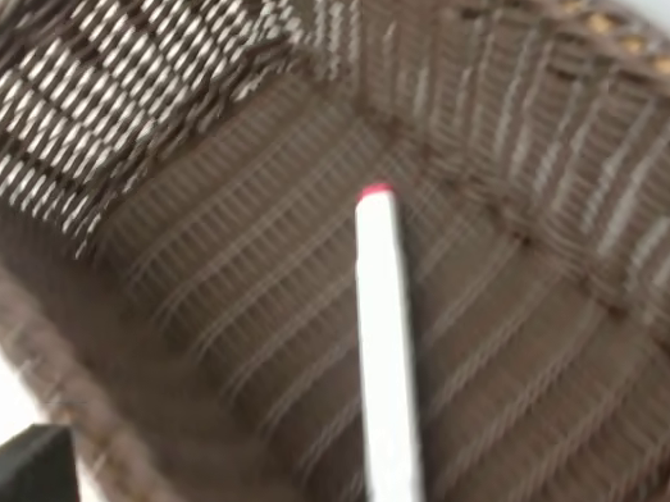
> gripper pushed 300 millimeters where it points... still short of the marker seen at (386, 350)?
No.
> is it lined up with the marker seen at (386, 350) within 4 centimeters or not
No.
